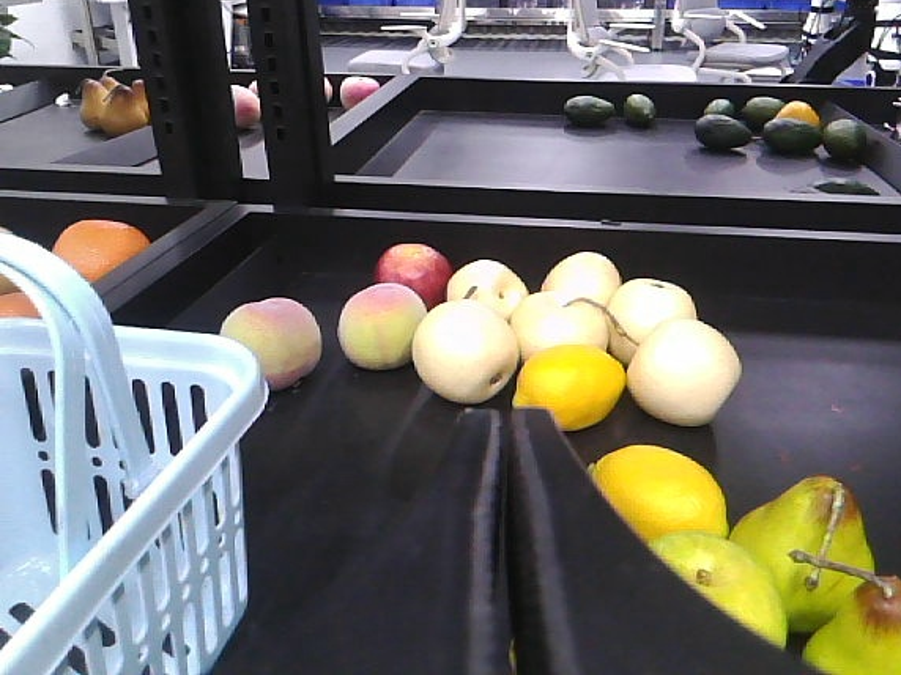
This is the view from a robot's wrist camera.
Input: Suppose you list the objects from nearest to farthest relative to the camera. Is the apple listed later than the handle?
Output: yes
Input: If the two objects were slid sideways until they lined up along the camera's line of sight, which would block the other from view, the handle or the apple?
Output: the handle
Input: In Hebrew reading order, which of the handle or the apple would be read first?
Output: the apple
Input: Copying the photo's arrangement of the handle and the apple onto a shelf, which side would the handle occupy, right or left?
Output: left
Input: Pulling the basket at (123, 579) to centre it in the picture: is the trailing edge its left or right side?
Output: left
